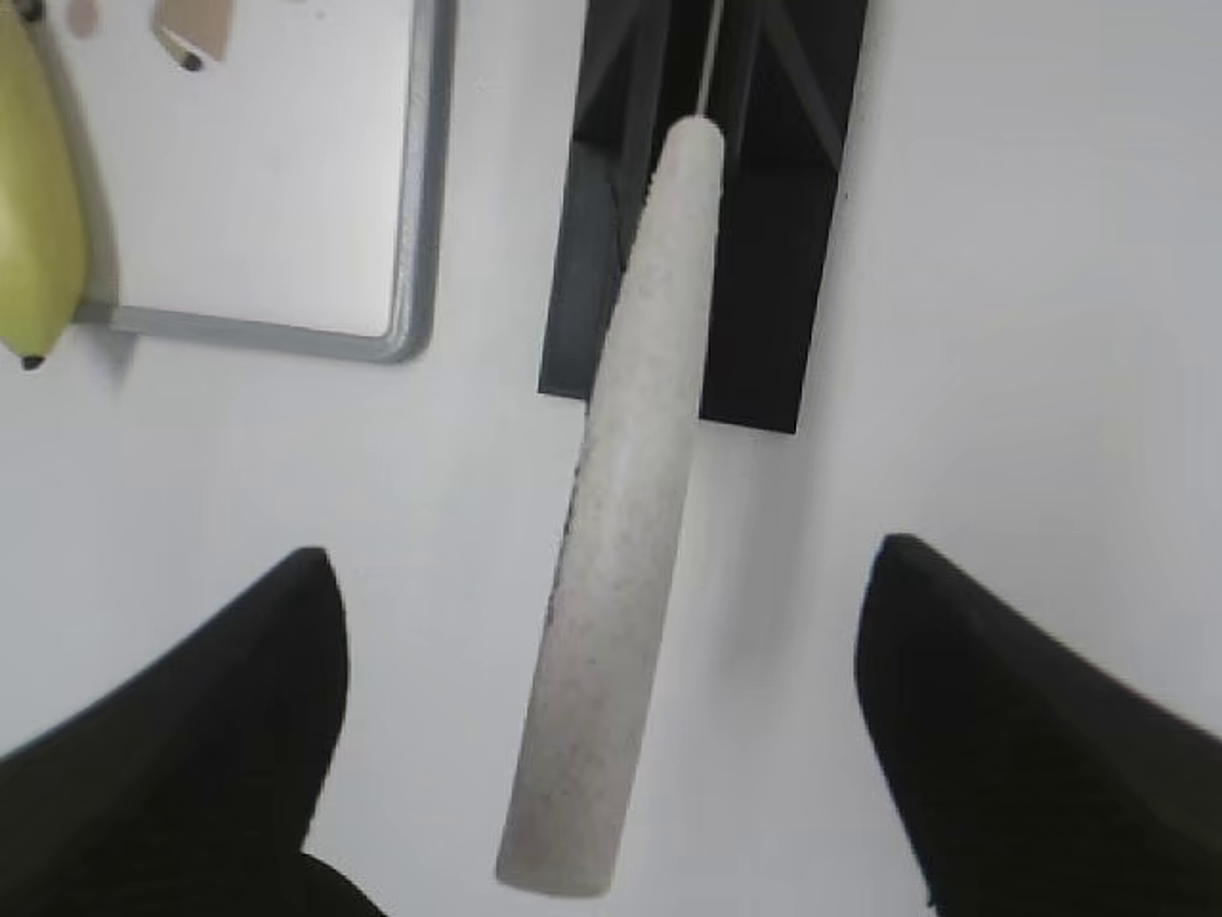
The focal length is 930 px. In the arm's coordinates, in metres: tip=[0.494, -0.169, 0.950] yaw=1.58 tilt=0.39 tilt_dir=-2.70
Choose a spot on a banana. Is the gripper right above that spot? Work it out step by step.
Banana: at (44, 249)
Going straight down, the gripper lands at: (631, 572)
Error right in the image ≈ -0.179 m
Error up in the image ≈ 0.065 m
Image right, in the arm's axes = (cos(yaw), sin(yaw)) = (cos(1.58), sin(1.58)) = (-0.009, 1.000)
Image up, in the arm's axes = (-sin(yaw), cos(yaw)) = (-1.000, -0.009)
Move = error right × image right + error up × image up = -0.179 × (-0.009, 1.000) + 0.065 × (-1.000, -0.009) = (-0.063, -0.180) m
Goal = tip + move = (0.494, -0.169) + (-0.063, -0.180) = (0.431, -0.349) m
Length of the move = √((-0.063)² + (-0.180)²) = 0.191 m
Lined up (within 0.02 m)? 0.191 ≥ 0.02, so no
